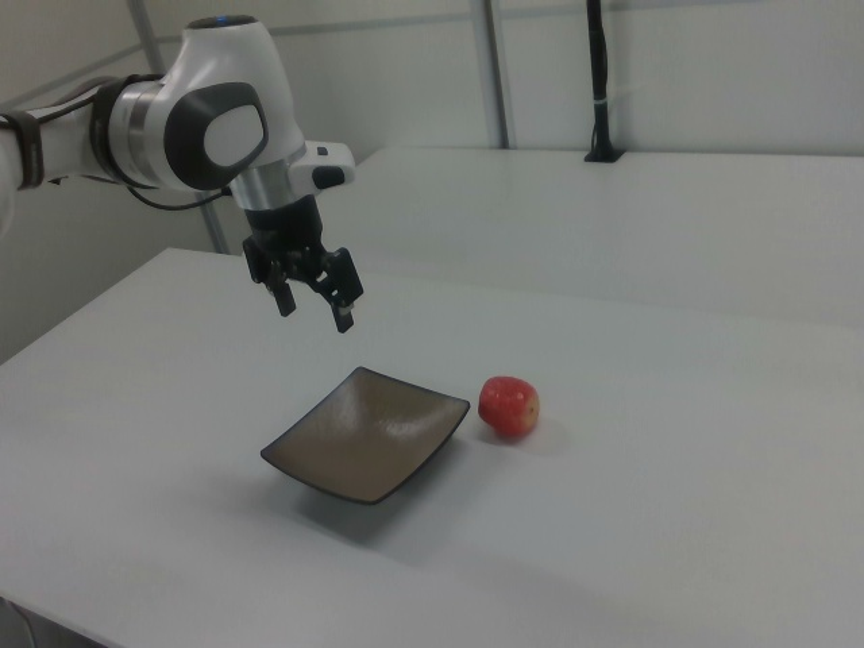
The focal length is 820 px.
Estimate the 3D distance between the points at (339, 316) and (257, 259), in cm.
12.1
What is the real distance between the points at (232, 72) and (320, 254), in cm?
21.6
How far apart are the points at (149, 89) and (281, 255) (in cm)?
23.9
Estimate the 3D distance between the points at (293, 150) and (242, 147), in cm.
8.5
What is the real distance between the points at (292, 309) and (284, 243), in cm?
14.5
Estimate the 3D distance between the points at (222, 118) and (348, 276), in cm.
23.1
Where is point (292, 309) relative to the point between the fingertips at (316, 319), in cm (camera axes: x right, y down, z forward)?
-3.3, -1.2, 2.5
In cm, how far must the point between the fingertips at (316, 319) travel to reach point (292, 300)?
4.5
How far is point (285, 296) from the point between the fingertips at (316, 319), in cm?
4.8
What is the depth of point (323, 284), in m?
0.90
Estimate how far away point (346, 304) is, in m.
0.89
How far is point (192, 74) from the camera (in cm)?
72.1
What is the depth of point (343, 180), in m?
0.84
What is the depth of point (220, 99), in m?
0.72
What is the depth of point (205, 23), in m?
0.75
